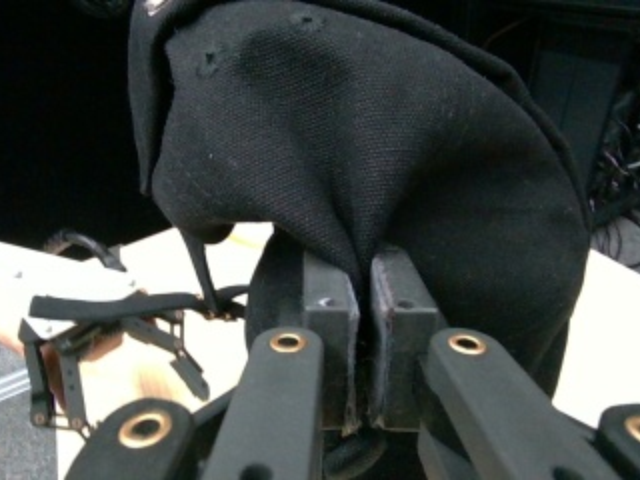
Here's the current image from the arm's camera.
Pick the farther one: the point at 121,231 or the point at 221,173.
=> the point at 121,231
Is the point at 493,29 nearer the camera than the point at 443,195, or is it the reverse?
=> the point at 443,195
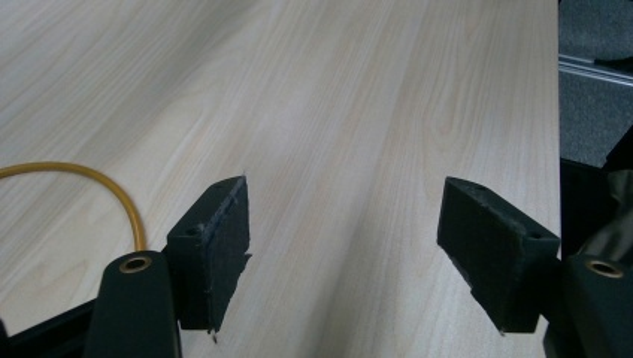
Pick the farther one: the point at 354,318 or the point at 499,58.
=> the point at 499,58
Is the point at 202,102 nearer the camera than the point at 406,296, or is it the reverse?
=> the point at 406,296
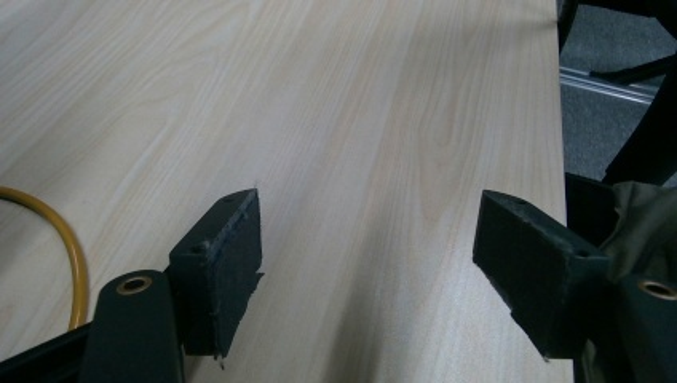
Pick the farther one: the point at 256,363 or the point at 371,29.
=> the point at 371,29
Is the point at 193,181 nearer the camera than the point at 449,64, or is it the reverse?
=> the point at 193,181
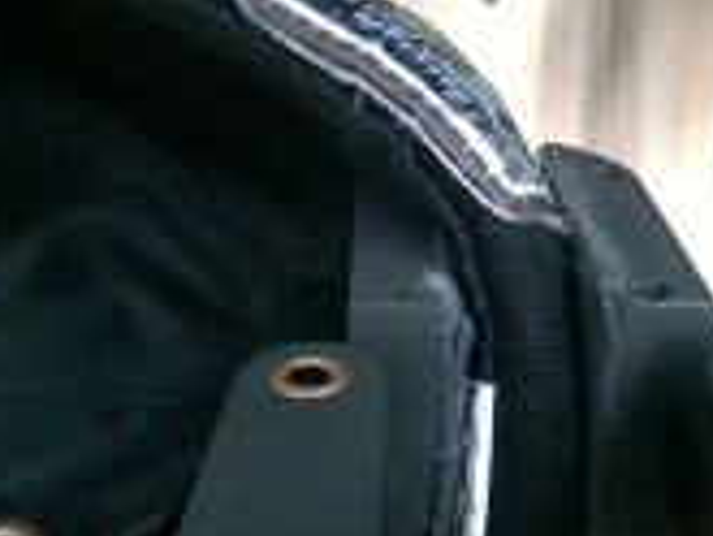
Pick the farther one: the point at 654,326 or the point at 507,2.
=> the point at 507,2
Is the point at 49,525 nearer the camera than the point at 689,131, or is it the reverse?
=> the point at 49,525
